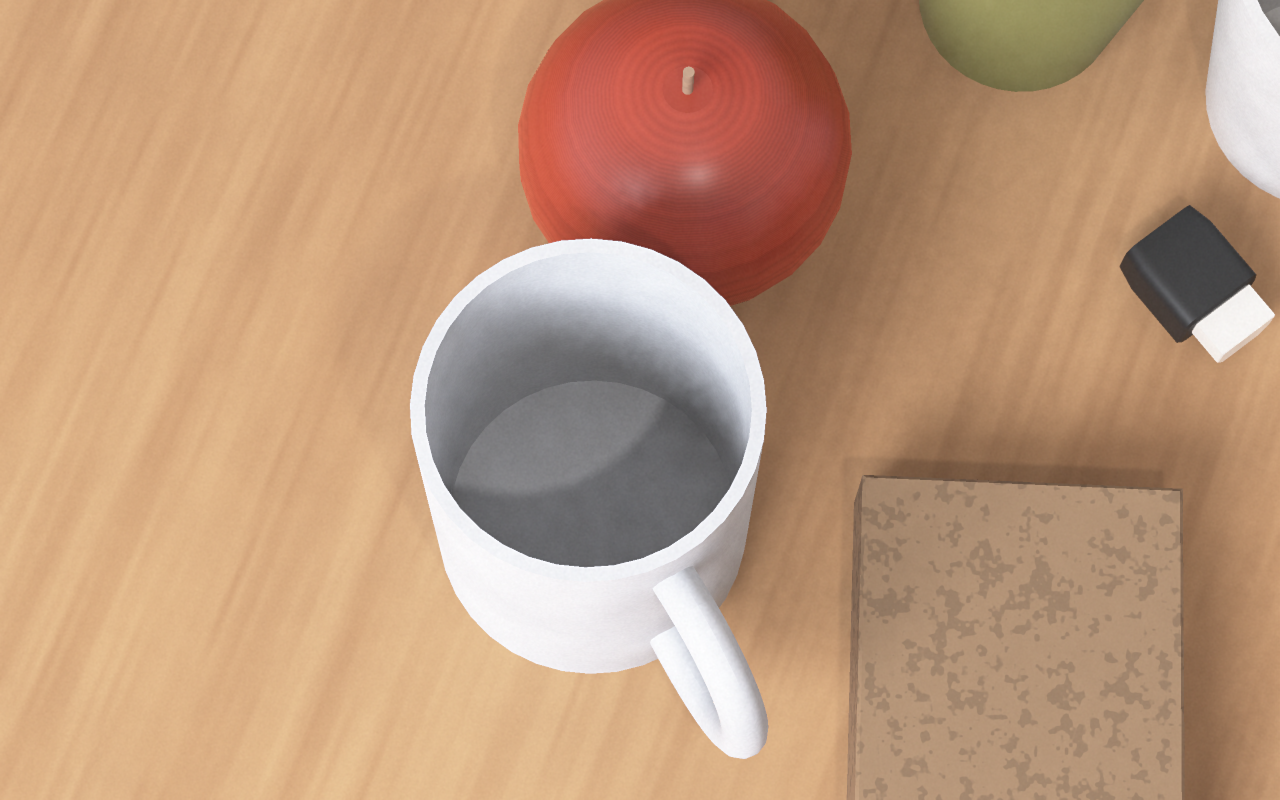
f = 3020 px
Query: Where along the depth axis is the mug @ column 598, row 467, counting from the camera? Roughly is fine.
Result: roughly 71cm
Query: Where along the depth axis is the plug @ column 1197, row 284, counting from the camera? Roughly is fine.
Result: roughly 71cm
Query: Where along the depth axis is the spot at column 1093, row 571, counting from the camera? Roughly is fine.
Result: roughly 68cm
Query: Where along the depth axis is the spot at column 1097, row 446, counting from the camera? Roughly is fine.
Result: roughly 72cm
